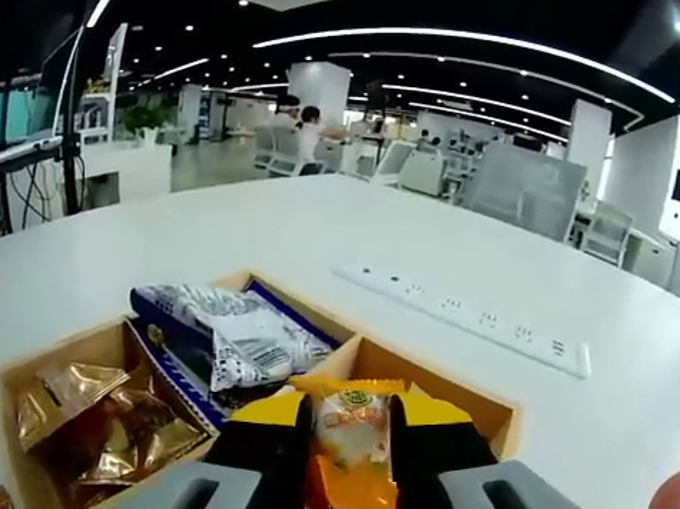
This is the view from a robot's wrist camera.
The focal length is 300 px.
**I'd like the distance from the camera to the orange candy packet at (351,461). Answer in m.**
I'd say 0.082 m.

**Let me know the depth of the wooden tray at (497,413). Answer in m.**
It's roughly 0.121 m from the lens.

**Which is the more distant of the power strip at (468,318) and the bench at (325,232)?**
The more distant is the bench.

